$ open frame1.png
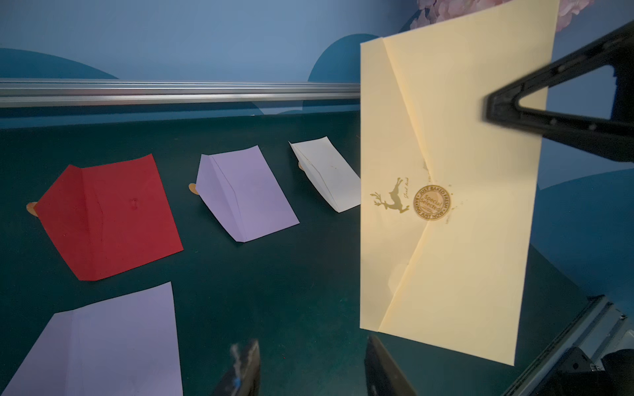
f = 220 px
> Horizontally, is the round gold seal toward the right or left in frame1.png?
right
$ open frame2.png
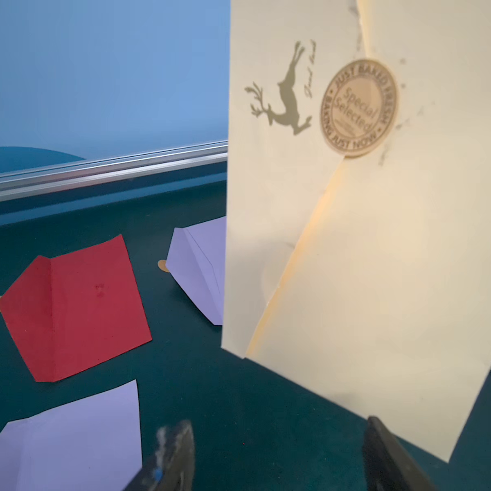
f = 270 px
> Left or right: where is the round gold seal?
right
